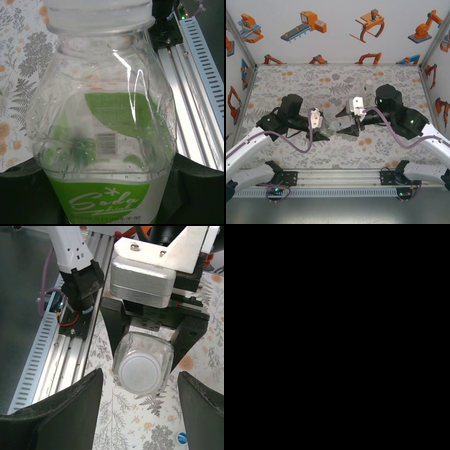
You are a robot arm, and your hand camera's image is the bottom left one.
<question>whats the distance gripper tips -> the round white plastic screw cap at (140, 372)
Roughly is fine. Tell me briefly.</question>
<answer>About 4mm straight-line.</answer>
